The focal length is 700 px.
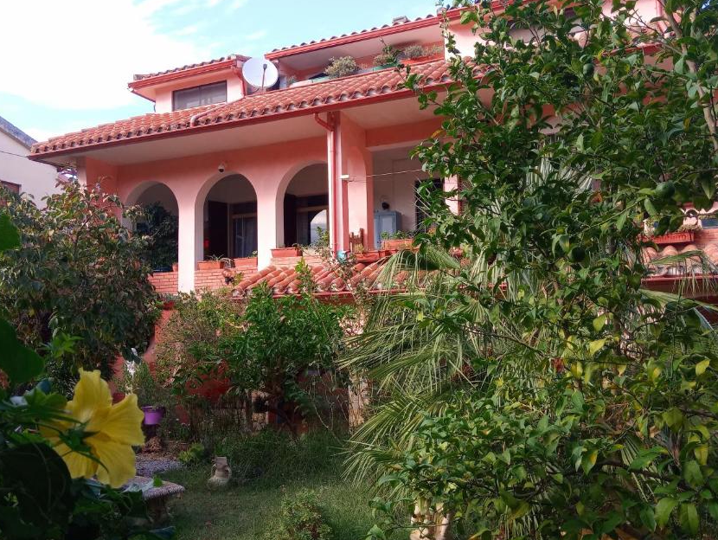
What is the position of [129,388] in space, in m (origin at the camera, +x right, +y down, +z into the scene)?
(-3.33, 1.72, 10.07)

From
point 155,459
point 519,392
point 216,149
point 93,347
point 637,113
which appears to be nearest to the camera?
point 637,113

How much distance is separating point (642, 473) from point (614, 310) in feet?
1.99

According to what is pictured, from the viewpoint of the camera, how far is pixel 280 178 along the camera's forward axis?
11.8 m

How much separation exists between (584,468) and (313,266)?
28.1ft

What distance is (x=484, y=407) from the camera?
2.81 m

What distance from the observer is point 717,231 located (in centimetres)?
926

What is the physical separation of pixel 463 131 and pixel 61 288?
17.2 ft

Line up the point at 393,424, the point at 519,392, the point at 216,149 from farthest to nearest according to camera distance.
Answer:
the point at 216,149, the point at 393,424, the point at 519,392

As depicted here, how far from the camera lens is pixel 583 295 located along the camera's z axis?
8.90ft

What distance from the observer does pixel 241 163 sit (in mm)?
12106

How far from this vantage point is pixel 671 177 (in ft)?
8.29

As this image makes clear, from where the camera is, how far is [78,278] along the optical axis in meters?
7.21

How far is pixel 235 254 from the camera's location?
47.3 ft

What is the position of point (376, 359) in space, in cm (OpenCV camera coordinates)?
(17, 85, 666)

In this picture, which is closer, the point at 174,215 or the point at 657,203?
the point at 657,203

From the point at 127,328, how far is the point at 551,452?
617 cm

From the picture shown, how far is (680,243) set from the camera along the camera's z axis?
912cm

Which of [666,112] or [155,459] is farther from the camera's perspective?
[155,459]

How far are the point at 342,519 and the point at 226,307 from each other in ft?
14.9

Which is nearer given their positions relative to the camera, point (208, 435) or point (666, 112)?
point (666, 112)

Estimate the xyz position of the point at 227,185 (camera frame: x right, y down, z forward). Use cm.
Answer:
(-272, -175, 1441)

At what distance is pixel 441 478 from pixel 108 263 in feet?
19.2
